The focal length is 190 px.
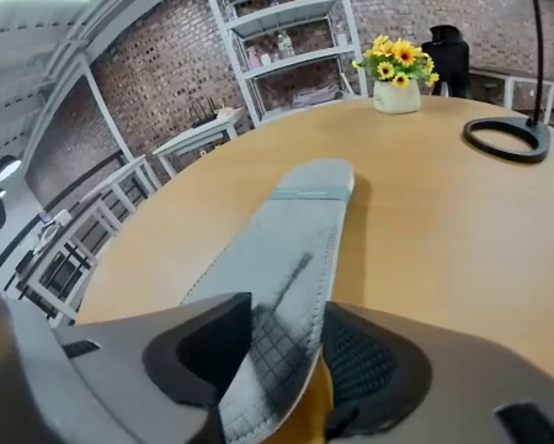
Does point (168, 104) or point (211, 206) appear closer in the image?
point (211, 206)

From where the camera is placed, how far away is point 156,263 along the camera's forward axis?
247 millimetres

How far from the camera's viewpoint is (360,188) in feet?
0.730

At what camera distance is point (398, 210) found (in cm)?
17.5

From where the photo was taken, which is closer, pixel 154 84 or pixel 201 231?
pixel 201 231

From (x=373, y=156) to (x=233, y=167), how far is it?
30.4cm

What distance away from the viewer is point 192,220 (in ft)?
0.989

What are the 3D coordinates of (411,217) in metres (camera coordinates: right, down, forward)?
(0.137, -0.002, 0.163)

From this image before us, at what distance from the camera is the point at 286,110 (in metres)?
1.624

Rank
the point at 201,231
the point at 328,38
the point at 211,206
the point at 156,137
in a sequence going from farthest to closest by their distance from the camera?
the point at 156,137 → the point at 328,38 → the point at 211,206 → the point at 201,231

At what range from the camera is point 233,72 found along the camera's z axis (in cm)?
169.8

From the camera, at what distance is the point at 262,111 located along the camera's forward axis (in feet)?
6.372

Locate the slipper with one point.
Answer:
[296,233]

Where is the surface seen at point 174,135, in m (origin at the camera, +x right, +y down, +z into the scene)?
(-1.436, -1.162, 2.247)

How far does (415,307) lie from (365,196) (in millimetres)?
137

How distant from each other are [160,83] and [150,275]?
2.692 meters

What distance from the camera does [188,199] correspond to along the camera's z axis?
37.1 cm

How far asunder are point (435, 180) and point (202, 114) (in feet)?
8.329
